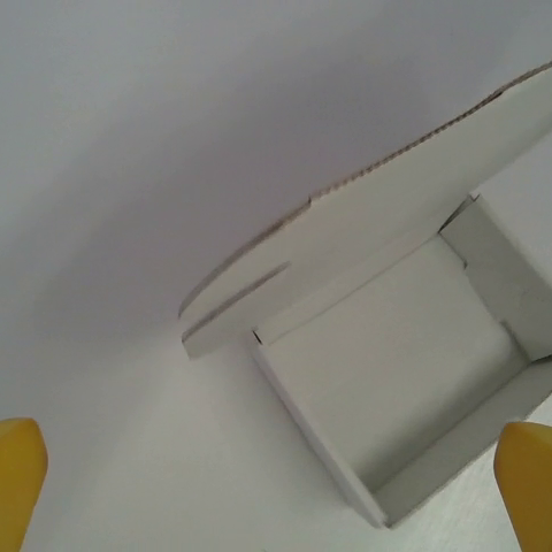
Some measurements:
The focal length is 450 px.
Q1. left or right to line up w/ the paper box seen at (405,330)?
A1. Right

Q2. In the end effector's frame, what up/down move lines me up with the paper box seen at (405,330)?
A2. 3.3 in down

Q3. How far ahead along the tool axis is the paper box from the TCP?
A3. 6.8 in

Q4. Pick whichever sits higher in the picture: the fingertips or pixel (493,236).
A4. Pixel (493,236)

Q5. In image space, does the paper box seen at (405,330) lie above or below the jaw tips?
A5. Above

